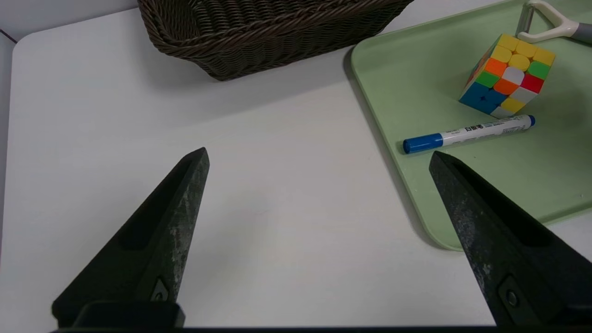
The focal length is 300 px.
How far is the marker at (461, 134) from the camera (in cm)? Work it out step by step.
Actual span ≈ 14.6 cm
Edges: (402, 146), (534, 120)
Span in pixels = √((534 − 402)² + (146 − 120)²) = 135 px
Distance from the camera = focal length × actual span ÷ span in pixels = 300 × 14.6 ÷ 135 = 32.4 cm
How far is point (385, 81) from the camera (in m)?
0.361
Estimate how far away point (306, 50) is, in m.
0.358
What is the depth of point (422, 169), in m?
0.320
